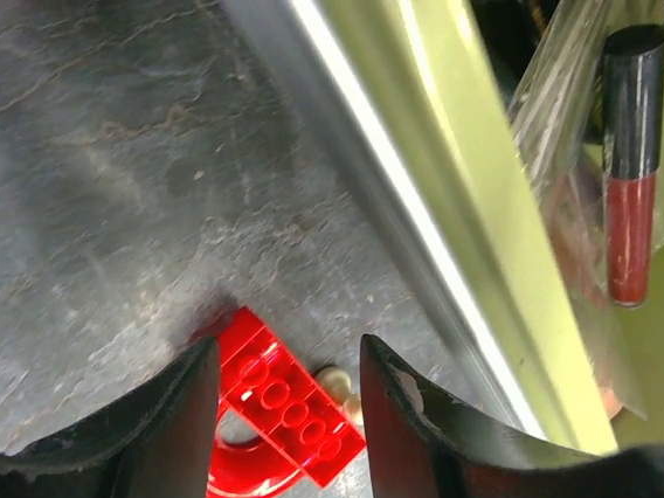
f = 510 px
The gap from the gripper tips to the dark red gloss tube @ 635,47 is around one hundred fifteen millimetres.
